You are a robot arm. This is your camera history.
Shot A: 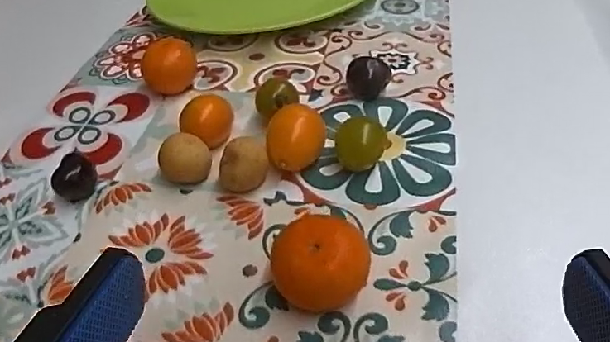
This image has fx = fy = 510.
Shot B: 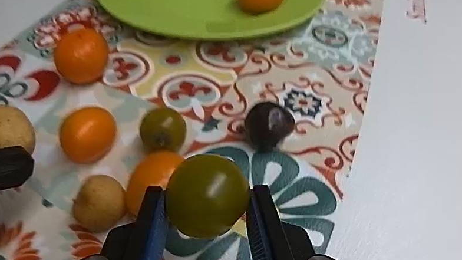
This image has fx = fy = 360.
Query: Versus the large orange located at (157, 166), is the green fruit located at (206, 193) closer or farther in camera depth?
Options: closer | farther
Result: closer
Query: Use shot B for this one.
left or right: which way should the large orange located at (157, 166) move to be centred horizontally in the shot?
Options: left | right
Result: right
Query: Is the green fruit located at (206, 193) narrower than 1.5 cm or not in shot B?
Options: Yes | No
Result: No
